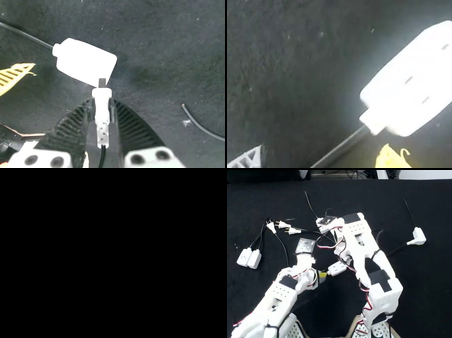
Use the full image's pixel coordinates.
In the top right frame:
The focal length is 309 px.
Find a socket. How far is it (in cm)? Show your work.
Location: (425, 79)
Endpoints: (394, 57), (442, 110)
Apparent size = sqrt((442 - 394)^2 + (110 - 57)^2) = 72 px
True size: about 3.2 cm
Distance from the camera = focal length * true size / apparent size = 309 * 3.2 / 72 = 13.7 cm
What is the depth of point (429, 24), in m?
0.159
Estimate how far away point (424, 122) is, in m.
0.142
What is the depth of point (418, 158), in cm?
15.6
